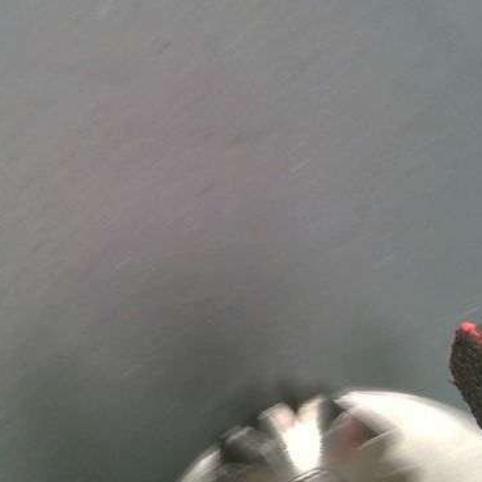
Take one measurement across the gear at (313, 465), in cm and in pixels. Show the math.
True size ≈ 4.3 cm
Opposite edges: (220, 465), (394, 465)
Size in pixels = 394 − 220 = 174 px
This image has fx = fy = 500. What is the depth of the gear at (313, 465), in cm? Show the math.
Distance = focal length × true size / size in pixels = 500 × 4.3 / 174 = 12.4 cm
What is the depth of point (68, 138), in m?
0.172
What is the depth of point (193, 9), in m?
0.180
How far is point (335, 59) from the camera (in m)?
0.176
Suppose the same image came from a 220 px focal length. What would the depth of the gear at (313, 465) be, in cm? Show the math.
Distance = focal length × true size / size in pixels = 220 × 4.3 / 174 = 5.4 cm
